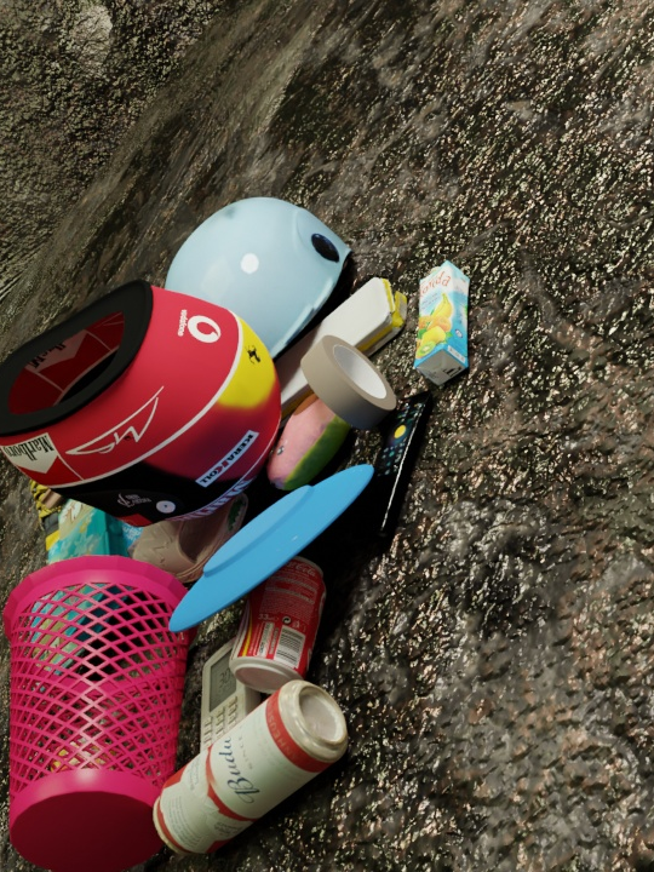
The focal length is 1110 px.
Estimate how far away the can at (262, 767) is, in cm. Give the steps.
Edges: (160, 838), (337, 702)
True size ≈ 17.0 cm
Size in pixels = sqrt((337 - 160)^2 + (838 - 702)^2) = 223 px
Depth = focal length * true size / size in pixels = 1110 * 17.0 / 223 = 84.6 cm
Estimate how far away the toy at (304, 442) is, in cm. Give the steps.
Edges: (332, 411), (273, 484)
True size ≈ 9.1 cm
Size in pixels = sqrt((332 - 273)^2 + (484 - 411)^2) = 94 px
Depth = focal length * true size / size in pixels = 1110 * 9.1 / 94 = 107.5 cm
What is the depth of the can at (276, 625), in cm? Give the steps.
Edges: (298, 556), (263, 692)
True size ≈ 11.8 cm
Size in pixels = sqrt((298 - 263)^2 + (692 - 556)^2) = 140 px
Depth = focal length * true size / size in pixels = 1110 * 11.8 / 140 = 93.6 cm
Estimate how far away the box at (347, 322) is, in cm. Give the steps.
Edges: (280, 398), (406, 297)
True size ≈ 16.9 cm
Size in pixels = sqrt((406 - 280)^2 + (398 - 297)^2) = 161 px
Depth = focal length * true size / size in pixels = 1110 * 16.9 / 161 = 116.5 cm
